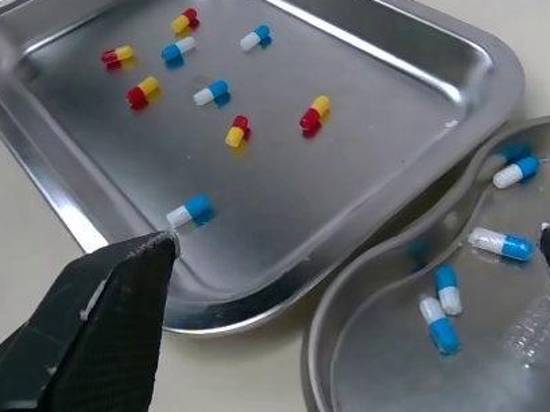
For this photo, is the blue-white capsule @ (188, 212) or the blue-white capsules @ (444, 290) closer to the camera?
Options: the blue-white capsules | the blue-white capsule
the blue-white capsules
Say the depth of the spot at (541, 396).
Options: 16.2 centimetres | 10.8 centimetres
16.2 centimetres
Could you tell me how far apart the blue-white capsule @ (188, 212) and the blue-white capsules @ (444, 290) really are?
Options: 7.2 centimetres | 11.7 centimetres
11.7 centimetres
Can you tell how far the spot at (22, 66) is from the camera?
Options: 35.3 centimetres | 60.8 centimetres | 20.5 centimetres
35.3 centimetres
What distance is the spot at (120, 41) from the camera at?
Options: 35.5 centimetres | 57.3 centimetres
35.5 centimetres
